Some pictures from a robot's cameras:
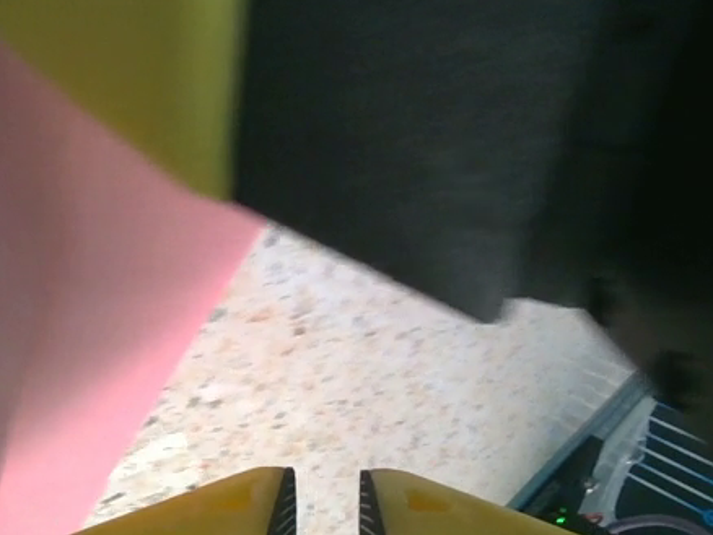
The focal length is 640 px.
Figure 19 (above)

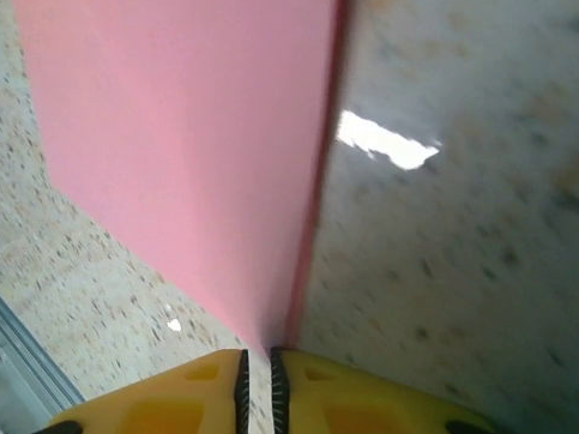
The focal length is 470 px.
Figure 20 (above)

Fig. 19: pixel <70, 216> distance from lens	90 millimeters
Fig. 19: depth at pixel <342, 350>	162 millimeters
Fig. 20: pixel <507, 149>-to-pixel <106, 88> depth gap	45 millimeters
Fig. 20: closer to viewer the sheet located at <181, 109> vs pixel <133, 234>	The sheet located at <181, 109>
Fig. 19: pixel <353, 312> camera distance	160 millimeters
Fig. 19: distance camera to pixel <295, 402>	154 millimeters
